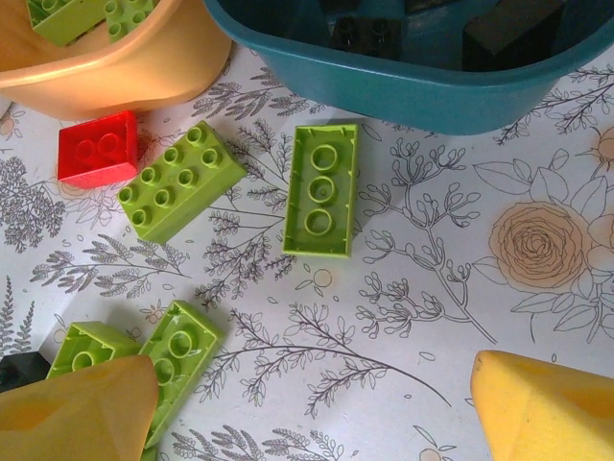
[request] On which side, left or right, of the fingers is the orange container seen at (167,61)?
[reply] Left for the orange container seen at (167,61).
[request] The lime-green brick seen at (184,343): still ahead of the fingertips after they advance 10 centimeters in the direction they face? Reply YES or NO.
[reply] NO
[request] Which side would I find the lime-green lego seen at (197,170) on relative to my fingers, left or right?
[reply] Pretty sure it's left.
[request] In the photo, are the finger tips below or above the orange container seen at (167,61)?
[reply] The finger tips appear below the orange container seen at (167,61) in the photo.
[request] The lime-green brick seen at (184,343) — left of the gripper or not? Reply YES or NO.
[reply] YES
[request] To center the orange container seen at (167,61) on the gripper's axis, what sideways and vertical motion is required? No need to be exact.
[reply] Move the gripper 7 centimeters left and 7 centimeters up.
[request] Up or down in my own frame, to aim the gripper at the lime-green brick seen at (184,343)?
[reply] In the gripper's own frame, pointing straight at the lime-green brick seen at (184,343) requires the gripper to move down.
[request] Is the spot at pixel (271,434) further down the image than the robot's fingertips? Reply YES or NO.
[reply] YES.
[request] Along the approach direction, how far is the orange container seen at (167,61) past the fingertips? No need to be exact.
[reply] Close to 13 centimeters.
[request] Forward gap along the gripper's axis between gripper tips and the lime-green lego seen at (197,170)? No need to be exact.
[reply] 12 centimeters or so.
